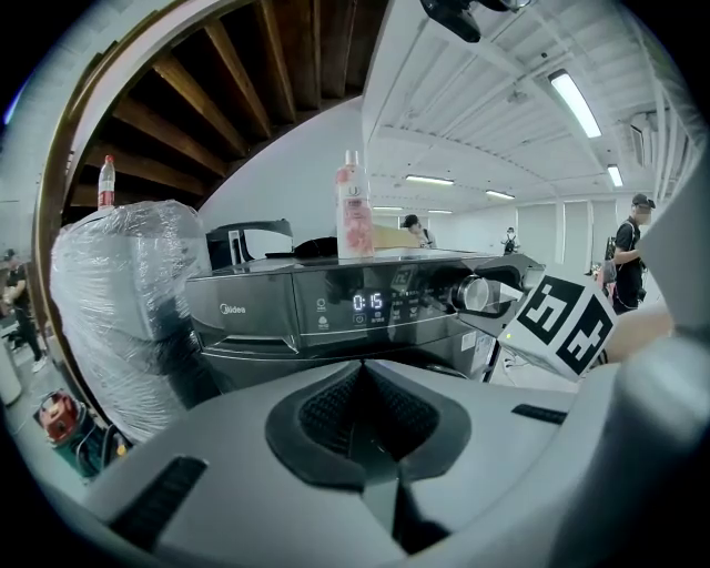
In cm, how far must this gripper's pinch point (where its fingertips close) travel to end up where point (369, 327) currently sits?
13.0

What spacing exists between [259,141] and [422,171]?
3.42 metres

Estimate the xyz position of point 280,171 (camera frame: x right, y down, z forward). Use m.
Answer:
(-0.698, -1.013, 1.304)

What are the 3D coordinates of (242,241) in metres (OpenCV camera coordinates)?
(-0.730, -0.256, 0.941)

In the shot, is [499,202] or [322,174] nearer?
[322,174]

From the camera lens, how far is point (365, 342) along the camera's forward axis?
0.794ft

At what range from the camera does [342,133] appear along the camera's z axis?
52.11 inches

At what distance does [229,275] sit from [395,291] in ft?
0.80

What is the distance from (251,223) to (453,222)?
782.4cm

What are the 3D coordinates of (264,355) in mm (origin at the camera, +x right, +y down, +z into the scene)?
(-147, 120, 236)

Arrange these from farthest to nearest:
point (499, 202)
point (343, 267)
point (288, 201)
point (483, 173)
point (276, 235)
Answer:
point (499, 202)
point (483, 173)
point (288, 201)
point (276, 235)
point (343, 267)

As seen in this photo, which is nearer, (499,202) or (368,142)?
(368,142)

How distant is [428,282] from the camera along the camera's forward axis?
0.784ft

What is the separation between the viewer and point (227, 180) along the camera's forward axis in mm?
1200

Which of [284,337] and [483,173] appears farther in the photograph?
[483,173]

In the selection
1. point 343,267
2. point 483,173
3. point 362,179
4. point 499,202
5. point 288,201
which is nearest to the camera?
point 343,267

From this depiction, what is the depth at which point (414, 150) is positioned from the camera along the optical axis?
241.5 cm

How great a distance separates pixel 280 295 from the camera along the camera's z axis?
219 millimetres

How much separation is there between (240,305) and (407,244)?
1.03 meters

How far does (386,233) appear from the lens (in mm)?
1077

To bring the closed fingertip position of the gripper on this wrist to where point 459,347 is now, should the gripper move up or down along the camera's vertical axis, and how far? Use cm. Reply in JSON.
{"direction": "down", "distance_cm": 7.4}

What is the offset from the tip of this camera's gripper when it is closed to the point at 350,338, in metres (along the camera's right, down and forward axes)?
(-0.017, 0.033, 0.129)

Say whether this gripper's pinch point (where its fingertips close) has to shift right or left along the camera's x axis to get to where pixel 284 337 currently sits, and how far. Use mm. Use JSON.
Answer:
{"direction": "left", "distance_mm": 115}

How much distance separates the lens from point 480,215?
540.1 cm

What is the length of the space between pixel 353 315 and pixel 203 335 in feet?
0.88

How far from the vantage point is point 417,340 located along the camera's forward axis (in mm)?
254

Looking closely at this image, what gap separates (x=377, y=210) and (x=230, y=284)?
6647 millimetres
